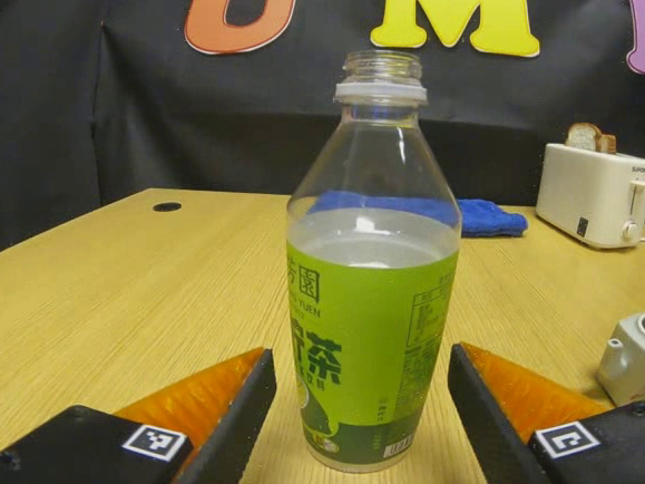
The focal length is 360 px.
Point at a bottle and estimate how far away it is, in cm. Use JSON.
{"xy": [372, 232], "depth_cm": 10.1}
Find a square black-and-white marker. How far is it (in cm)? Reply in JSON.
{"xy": [154, 441], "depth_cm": 6.2}
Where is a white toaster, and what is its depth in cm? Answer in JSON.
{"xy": [595, 187], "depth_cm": 42.6}
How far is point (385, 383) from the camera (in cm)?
11.2
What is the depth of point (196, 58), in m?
0.629
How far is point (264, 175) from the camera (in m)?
0.686
